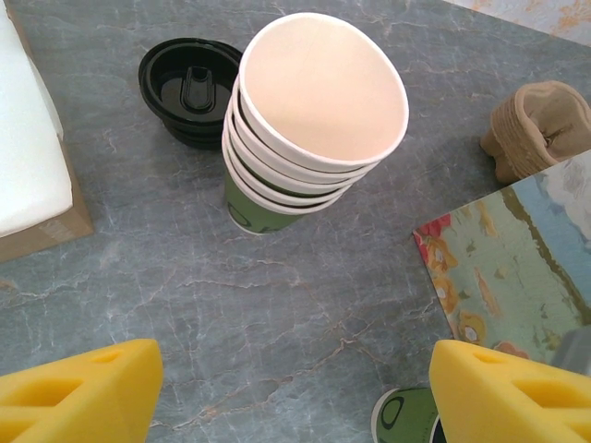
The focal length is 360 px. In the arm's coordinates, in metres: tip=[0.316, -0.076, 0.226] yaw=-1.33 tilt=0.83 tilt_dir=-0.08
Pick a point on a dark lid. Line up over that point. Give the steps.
Dark lid: pixel (187, 76)
Where the gripper would land: (212, 348)
Error right in the picture ≈ -0.039 m
Error up in the picture ≈ 0.214 m
Picture right, in the arm's axes = (cos(yaw), sin(yaw)) = (cos(-1.33), sin(-1.33)) = (0.238, -0.971)
Picture up, in the arm's axes = (-sin(yaw), cos(yaw)) = (0.971, 0.238)
Move = error right × picture right + error up × picture up = -0.039 × (0.238, -0.971) + 0.214 × (0.971, 0.238) = (0.199, 0.089) m
Goal = tip + move = (0.316, -0.076) + (0.199, 0.089) = (0.515, 0.013) m
Length of the move = √(0.199² + 0.089²) = 0.218 m
Lined up to begin with (within 0.02 m)? 0.218 ≥ 0.02, so no
